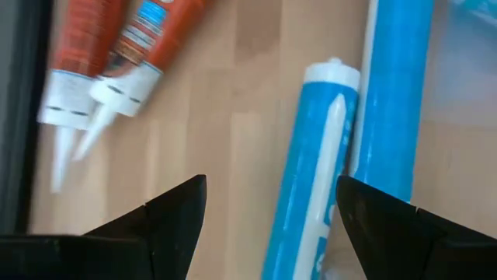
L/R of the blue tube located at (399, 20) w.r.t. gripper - Right
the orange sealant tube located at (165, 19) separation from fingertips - 20 centimeters
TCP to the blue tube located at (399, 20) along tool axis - 12 centimeters
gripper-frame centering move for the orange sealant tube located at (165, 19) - Left by 9 centimeters and up by 8 centimeters
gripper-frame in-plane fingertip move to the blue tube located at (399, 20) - Right by 10 centimeters and up by 8 centimeters
